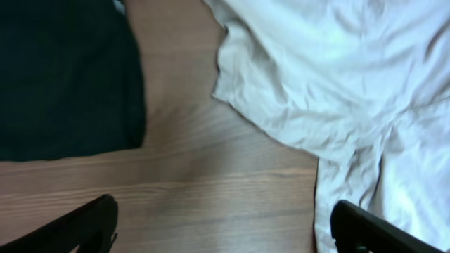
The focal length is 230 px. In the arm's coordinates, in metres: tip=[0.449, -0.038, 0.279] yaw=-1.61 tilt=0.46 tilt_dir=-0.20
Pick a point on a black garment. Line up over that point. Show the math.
Black garment: at (72, 108)
Spot straight below the gripper: (211, 146)
Error right in the image ≈ -0.203 m
Error up in the image ≈ 0.058 m
Image right, in the arm's axes = (cos(yaw), sin(yaw)) = (cos(-1.61), sin(-1.61)) = (-0.039, -0.999)
Image up, in the arm's axes = (-sin(yaw), cos(yaw)) = (0.999, -0.039)
Move = error right * image right + error up * image up = -0.203 * (-0.039, -0.999) + 0.058 * (0.999, -0.039) = (0.066, 0.201) m
Goal = tip + move = (0.449, -0.038) + (0.066, 0.201) = (0.515, 0.163) m
Distance to move = sqrt(0.066^2 + 0.201^2) = 0.212 m
Already lined up (within 0.02 m)? 0.212 >= 0.02, so no
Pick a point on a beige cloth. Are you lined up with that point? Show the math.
Beige cloth: at (335, 65)
Spot straight below the gripper: (211, 146)
Error right in the image ≈ 0.213 m
Error up in the image ≈ 0.140 m
Image right, in the arm's axes = (cos(yaw), sin(yaw)) = (cos(-1.61), sin(-1.61)) = (-0.039, -0.999)
Image up, in the arm's axes = (-sin(yaw), cos(yaw)) = (0.999, -0.039)
Move = error right * image right + error up * image up = 0.213 * (-0.039, -0.999) + 0.140 * (0.999, -0.039) = (0.132, -0.218) m
Goal = tip + move = (0.449, -0.038) + (0.132, -0.218) = (0.581, -0.256) m
Distance to move = sqrt(0.132^2 + (-0.218)^2) = 0.255 m
Lined up (within 0.02 m)? 0.255 >= 0.02, so no
